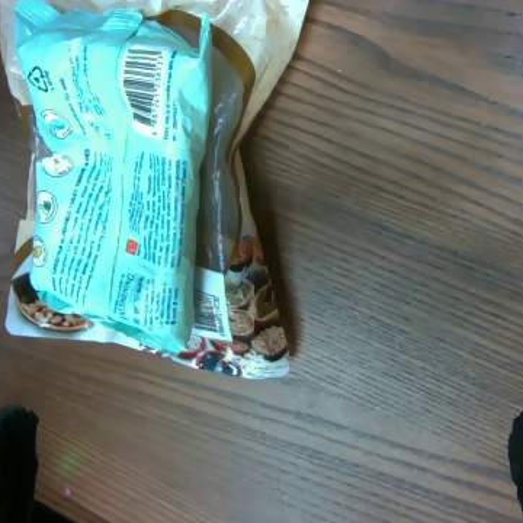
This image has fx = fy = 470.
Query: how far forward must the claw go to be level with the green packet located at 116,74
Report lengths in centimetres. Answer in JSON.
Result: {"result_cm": 9.4}
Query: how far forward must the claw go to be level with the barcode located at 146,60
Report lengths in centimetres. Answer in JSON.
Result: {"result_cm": 9.0}
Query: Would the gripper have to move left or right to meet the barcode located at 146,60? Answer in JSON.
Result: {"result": "left"}
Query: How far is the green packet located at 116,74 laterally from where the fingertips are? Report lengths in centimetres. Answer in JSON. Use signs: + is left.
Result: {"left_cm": 5.6}
